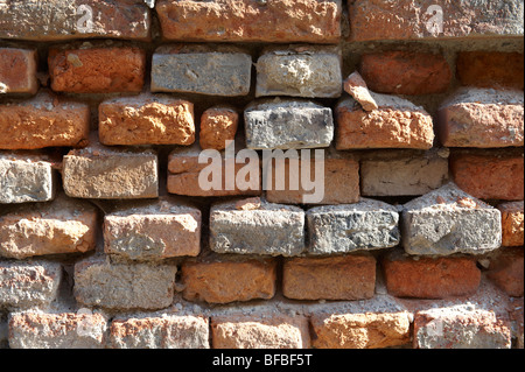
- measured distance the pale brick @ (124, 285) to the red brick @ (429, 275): 37cm
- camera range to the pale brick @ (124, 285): 86cm
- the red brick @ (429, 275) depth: 89cm
